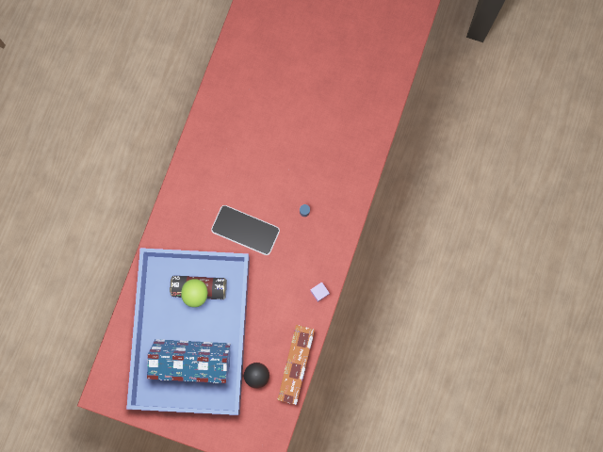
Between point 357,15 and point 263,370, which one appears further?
point 357,15

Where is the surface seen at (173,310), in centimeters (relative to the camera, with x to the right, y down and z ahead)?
(-31.2, 20.6, 235.9)

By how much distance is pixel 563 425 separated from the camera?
9.829 feet

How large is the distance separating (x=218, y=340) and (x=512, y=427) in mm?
1128

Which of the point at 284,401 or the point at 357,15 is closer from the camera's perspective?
the point at 284,401

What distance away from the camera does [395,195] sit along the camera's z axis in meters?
3.12

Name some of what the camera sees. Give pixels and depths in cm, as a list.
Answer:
- ball (256,375): 227.3 cm
- box (188,361): 222.2 cm

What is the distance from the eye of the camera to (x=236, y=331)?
235.1 centimetres

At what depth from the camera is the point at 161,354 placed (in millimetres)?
2222

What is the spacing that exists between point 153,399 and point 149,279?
0.959ft

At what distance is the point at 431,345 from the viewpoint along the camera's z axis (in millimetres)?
3037

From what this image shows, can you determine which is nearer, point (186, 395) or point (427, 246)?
point (186, 395)

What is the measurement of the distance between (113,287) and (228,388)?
870mm

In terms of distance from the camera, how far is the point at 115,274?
3069mm

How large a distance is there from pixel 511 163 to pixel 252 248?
1.14 meters

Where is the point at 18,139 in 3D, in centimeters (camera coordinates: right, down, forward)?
(-92.4, -28.1, 314.7)

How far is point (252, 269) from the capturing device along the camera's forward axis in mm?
2382

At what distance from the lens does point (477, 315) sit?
3.06 m
